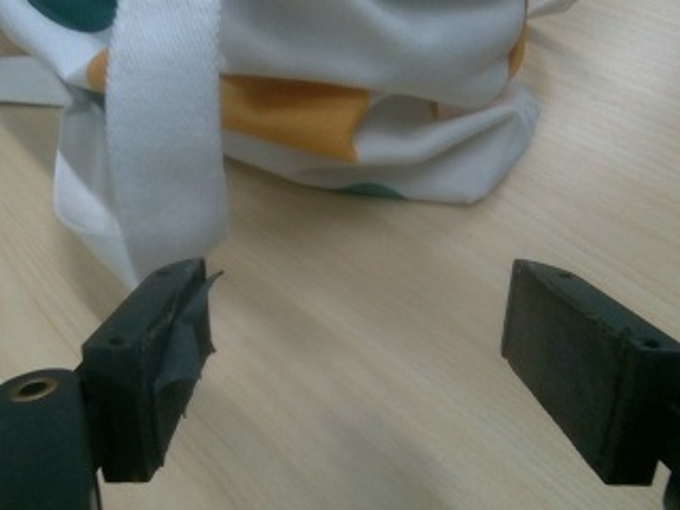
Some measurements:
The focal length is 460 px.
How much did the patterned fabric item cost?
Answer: I can't tell from the photo.
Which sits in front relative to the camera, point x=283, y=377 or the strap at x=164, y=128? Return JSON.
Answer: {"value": "strap at x=164, y=128"}
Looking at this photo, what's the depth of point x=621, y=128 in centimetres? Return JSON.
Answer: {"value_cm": 25.1}
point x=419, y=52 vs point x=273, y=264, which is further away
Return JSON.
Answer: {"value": "point x=273, y=264"}
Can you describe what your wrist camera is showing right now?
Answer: I see a light wood-grain surface with a crumpled white fabric item, patterned in orange and green, near the top of the view. A wide white strap hangs down from it on the left. My two dark gripper fingers are open at the bottom left and right, with bare surface between them.
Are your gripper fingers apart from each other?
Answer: Yes, they are apart.
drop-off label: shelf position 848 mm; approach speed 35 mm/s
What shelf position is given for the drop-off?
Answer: The shelf position given is 848 mm.
